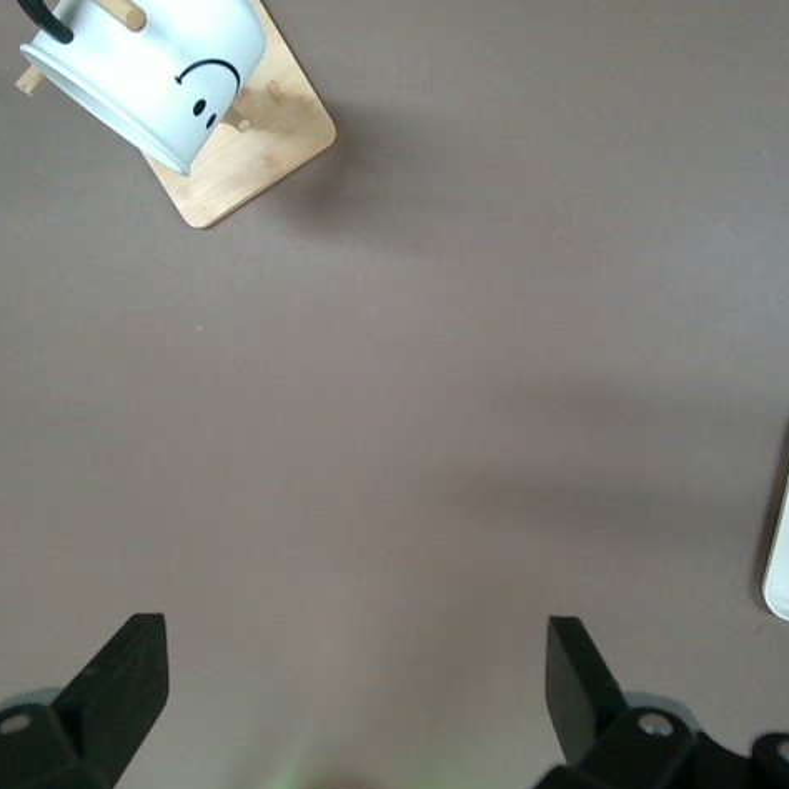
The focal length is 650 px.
**Distance from the end of the fingers to the white cup, please. In millimeters, please.**
280 millimeters

